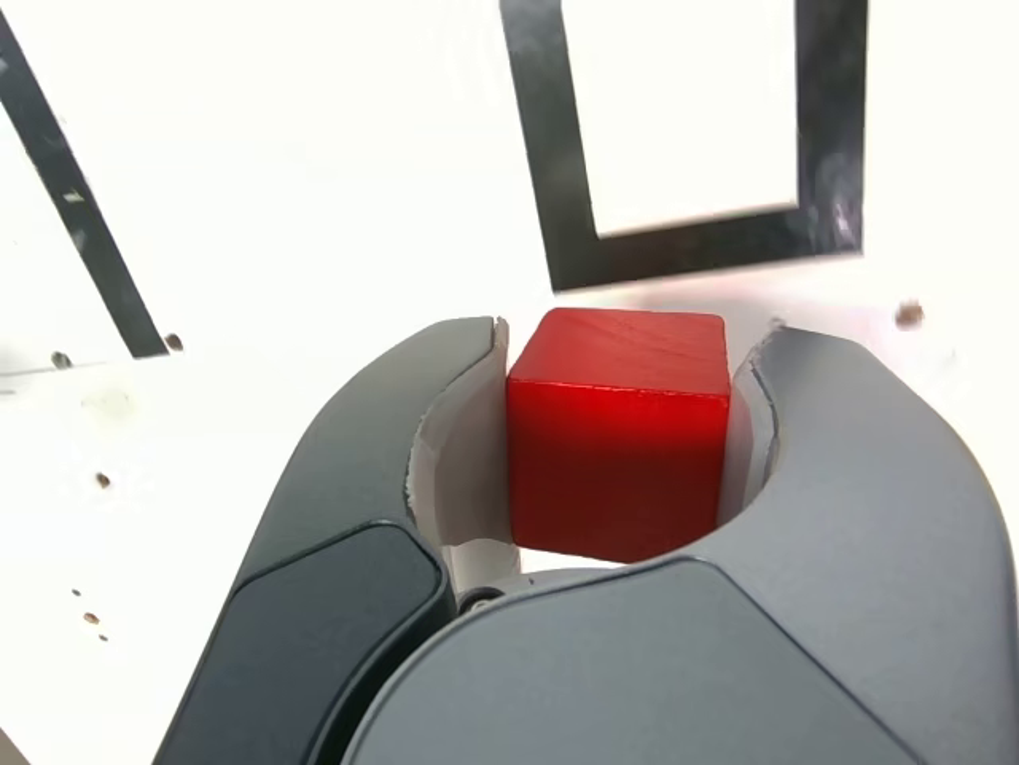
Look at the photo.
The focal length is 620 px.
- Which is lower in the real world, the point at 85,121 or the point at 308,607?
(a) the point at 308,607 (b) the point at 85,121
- b
